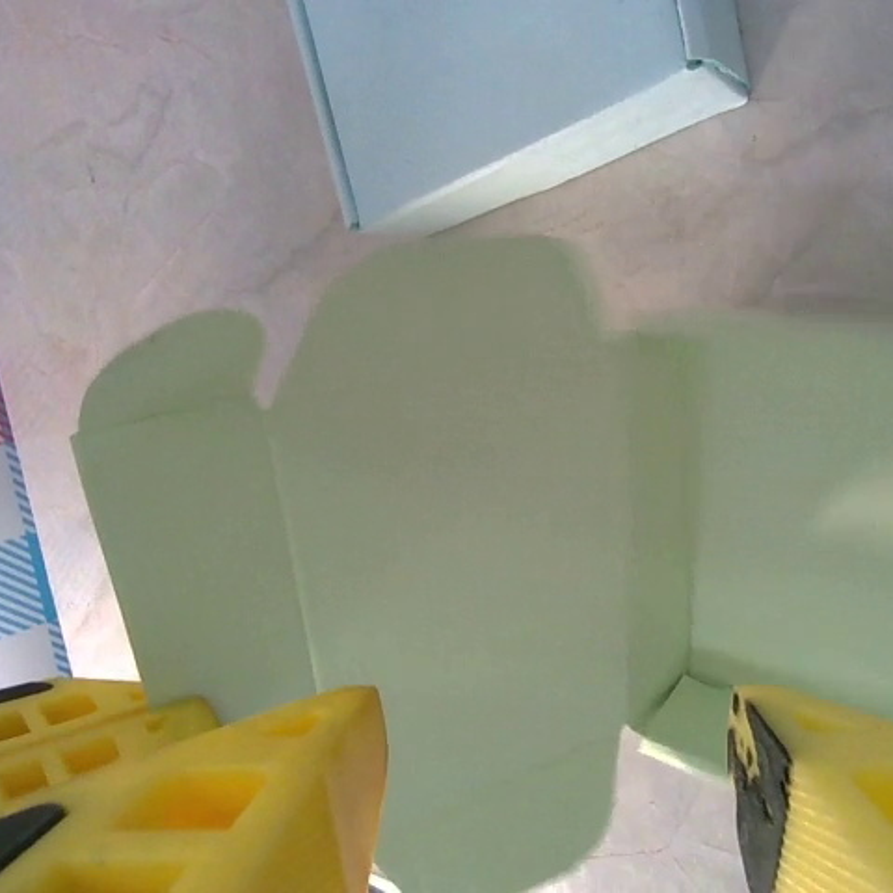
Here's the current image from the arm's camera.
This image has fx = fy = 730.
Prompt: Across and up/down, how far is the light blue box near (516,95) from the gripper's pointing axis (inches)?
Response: Left by 0.4 in, then up by 2.8 in

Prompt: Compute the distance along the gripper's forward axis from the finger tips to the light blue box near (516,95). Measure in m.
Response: ~0.193 m

